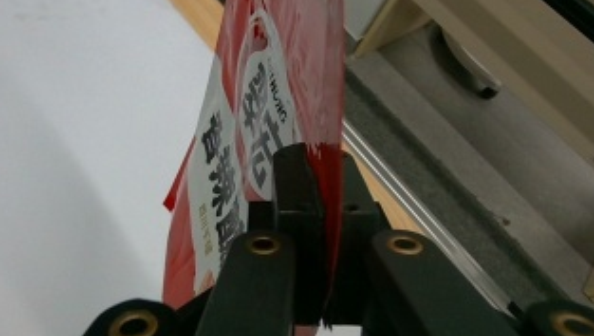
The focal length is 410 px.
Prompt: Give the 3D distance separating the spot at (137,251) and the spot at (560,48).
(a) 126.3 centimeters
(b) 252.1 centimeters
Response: a

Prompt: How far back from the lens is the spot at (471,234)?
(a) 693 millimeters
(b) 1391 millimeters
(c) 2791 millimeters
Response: b

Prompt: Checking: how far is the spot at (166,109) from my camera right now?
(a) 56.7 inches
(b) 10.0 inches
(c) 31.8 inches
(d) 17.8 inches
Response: d

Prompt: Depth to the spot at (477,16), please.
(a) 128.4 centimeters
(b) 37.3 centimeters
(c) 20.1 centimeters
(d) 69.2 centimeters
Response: a

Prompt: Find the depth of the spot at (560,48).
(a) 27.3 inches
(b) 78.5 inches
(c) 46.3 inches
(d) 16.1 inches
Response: c

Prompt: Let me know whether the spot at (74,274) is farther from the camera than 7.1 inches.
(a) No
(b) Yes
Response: b

